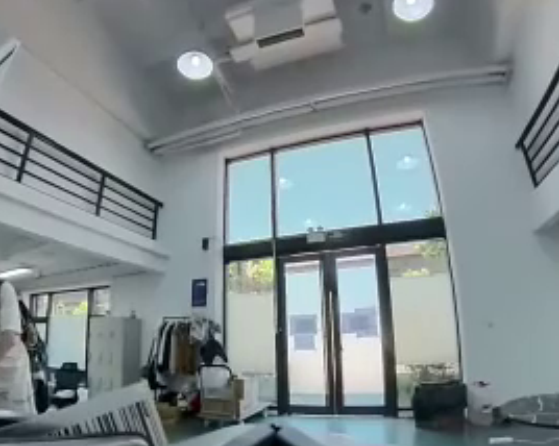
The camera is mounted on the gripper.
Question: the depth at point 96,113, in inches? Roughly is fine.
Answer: Close to 177 in.

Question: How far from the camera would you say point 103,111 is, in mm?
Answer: Around 4608 mm.

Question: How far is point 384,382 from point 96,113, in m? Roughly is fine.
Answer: Around 5.70 m.

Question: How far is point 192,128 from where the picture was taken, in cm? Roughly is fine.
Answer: Roughly 517 cm.

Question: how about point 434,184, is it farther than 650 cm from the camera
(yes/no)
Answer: No.

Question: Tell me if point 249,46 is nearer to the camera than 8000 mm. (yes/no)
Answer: Yes.

